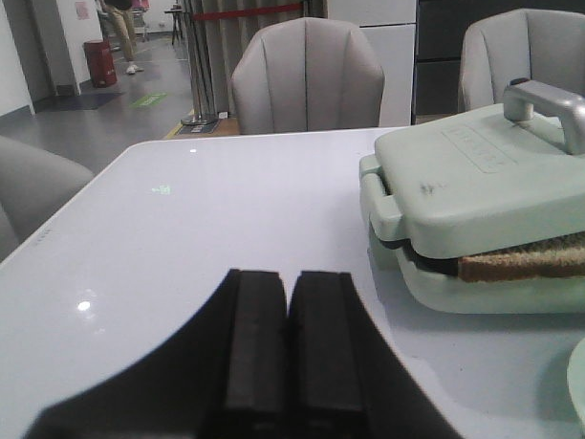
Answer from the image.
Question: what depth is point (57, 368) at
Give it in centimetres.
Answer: 37.6 centimeters

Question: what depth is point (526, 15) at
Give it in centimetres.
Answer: 130.1 centimeters

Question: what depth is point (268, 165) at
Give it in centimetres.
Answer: 76.0 centimeters

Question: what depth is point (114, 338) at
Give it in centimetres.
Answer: 40.4 centimeters

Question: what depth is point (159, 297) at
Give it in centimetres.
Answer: 45.1 centimeters

